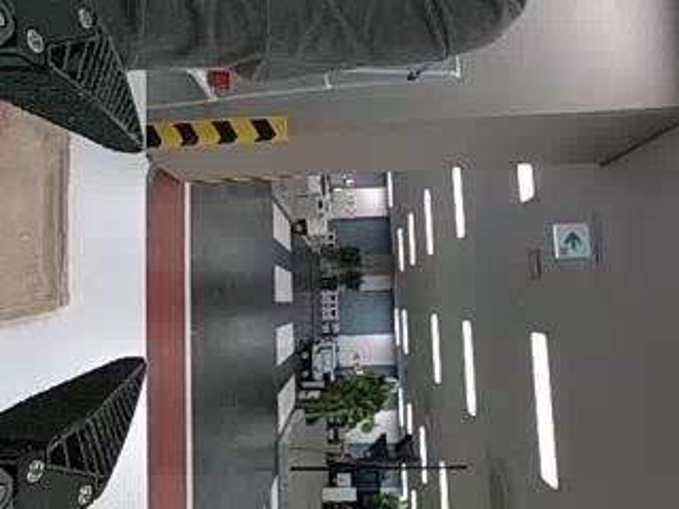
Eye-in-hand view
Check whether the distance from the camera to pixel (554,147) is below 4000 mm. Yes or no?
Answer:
yes
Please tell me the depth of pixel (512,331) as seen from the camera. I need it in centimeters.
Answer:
474.2
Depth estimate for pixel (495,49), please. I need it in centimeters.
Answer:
221.1
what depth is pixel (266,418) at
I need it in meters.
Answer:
5.493
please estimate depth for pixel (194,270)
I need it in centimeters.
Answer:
323.3
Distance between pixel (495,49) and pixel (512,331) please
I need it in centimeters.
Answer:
324.5
